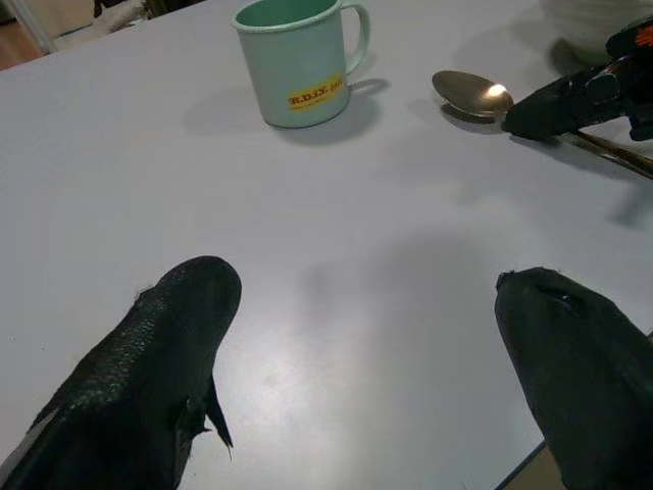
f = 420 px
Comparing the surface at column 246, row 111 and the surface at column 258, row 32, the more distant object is the surface at column 246, row 111.
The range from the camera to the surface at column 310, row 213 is 26 cm.
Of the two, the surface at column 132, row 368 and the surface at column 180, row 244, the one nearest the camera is the surface at column 132, row 368.
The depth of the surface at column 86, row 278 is 25 cm.
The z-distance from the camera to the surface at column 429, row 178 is 27 cm.
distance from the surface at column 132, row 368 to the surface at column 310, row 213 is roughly 21 cm
